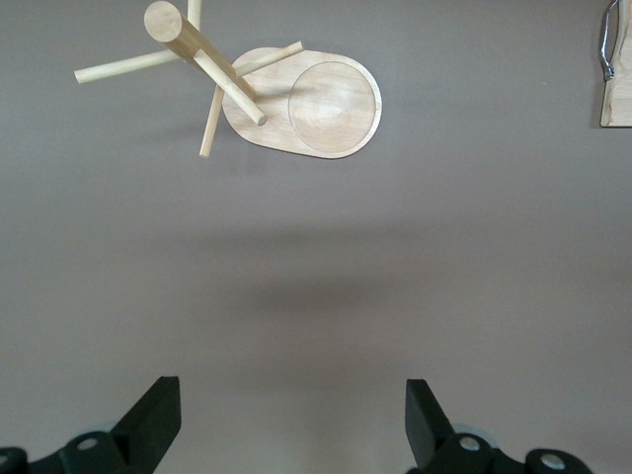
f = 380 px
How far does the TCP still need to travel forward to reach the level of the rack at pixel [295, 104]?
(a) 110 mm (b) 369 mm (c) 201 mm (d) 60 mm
(b) 369 mm
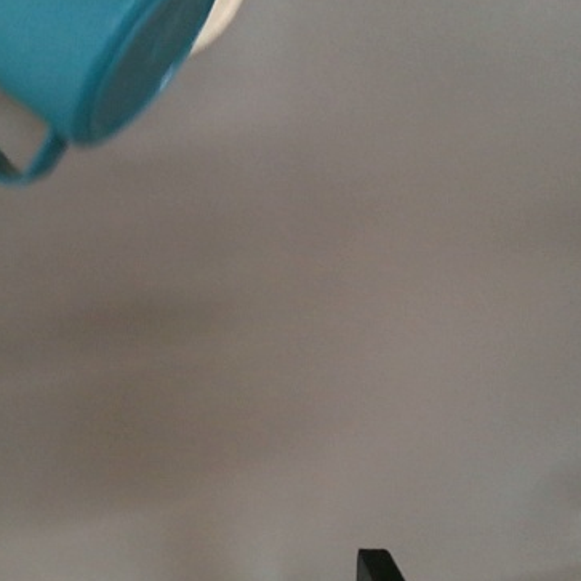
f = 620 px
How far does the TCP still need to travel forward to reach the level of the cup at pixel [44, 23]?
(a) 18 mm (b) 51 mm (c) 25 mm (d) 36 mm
(d) 36 mm
